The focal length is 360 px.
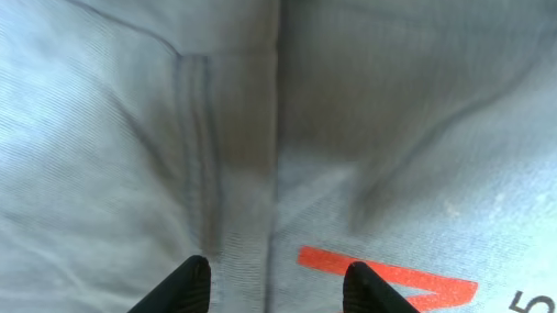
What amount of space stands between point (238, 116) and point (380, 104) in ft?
0.126

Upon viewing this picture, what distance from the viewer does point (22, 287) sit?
0.421ft

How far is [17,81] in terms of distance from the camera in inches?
3.98

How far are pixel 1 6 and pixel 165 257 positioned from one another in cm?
8.6

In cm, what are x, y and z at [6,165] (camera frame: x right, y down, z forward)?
(-8.6, 0.3, 11.1)

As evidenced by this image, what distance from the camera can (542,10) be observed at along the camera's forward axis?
0.082 m

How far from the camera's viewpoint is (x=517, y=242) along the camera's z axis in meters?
0.105

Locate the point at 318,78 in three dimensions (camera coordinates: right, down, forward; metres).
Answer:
(0.010, -0.020, 0.093)

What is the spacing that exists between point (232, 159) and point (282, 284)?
4.6 centimetres

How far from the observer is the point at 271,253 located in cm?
11.4

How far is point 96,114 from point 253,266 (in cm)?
6.7

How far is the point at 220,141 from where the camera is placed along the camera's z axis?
10.2 cm

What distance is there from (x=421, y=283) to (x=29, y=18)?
0.137 m

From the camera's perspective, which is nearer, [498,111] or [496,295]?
[498,111]

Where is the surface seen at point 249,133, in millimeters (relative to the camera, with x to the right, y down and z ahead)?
(-8, -6, 100)

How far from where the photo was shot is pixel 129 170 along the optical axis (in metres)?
0.108

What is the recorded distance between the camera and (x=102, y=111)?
10.2 cm

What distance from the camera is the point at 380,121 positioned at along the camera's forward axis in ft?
0.313

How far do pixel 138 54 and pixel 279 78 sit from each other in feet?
0.126
